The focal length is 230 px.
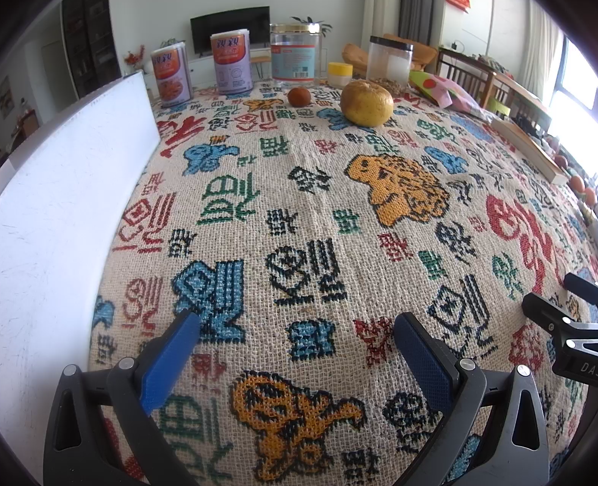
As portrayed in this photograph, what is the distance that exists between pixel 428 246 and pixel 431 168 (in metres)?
0.112

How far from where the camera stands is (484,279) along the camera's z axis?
0.126 metres

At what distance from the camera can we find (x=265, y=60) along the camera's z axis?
1.843 metres

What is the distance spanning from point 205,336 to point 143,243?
0.287 feet

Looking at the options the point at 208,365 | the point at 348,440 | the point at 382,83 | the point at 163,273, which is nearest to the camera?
the point at 348,440

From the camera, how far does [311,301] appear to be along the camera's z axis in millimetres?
120

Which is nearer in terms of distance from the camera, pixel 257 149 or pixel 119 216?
pixel 119 216

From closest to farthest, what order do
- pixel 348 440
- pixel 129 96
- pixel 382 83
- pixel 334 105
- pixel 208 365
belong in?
pixel 348 440
pixel 208 365
pixel 129 96
pixel 334 105
pixel 382 83

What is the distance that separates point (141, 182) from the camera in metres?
0.187

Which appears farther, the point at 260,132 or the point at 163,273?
the point at 260,132

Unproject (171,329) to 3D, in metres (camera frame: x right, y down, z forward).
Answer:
(-0.055, 0.037, 0.085)

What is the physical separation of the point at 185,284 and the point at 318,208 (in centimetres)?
10.0

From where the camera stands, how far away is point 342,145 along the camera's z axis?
0.216 meters

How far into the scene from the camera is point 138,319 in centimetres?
10.9

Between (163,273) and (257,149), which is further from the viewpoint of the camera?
(257,149)

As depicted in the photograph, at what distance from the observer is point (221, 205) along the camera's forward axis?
6.50 inches

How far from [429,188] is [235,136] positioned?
0.661 feet

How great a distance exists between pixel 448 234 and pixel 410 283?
0.196ft

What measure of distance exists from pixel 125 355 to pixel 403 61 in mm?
543

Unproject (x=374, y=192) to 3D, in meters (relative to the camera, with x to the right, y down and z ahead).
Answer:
(0.059, -0.039, 0.172)

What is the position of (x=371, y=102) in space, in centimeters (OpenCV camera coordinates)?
(8.0, -15.4, 21.6)

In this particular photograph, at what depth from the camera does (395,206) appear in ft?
0.537

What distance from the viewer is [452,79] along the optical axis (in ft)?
4.652
